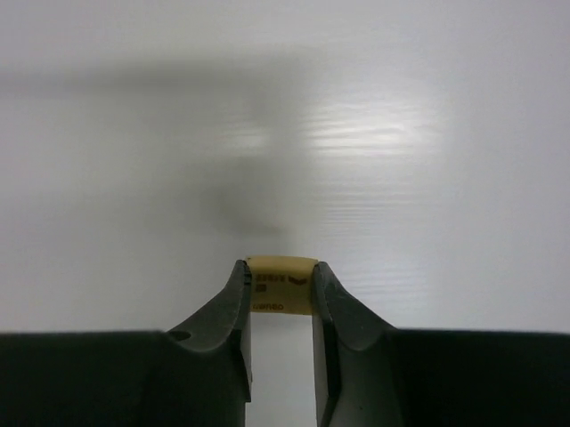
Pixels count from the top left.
**Question:** Check whether the distance from the camera to pixel x=222, y=36 is below 0.1 m. (yes/no)
**Answer:** no

**Question:** Say the depth of pixel x=545, y=52. Reply in plain English.
**Answer:** The distance from the camera to pixel x=545, y=52 is 0.169 m.

**Question:** Distance between pixel x=470, y=60 and pixel x=173, y=41 please
Reply in plain English.
**Answer:** The vector from pixel x=470, y=60 to pixel x=173, y=41 has a length of 0.143 m.

**Question:** Taking depth into account, what's the distance between pixel x=114, y=223 and pixel x=545, y=52? Reply in plain English.
**Answer:** Taking depth into account, pixel x=114, y=223 and pixel x=545, y=52 are 0.233 m apart.

**Question:** Depth of pixel x=555, y=116 from the viewer? Reply in plain English.
**Answer:** The distance between the camera and pixel x=555, y=116 comes out to 0.177 m.

**Question:** At what distance from the camera does pixel x=234, y=225 appear? Reply in plain English.
**Answer:** Pixel x=234, y=225 appears at a camera distance of 0.186 m.

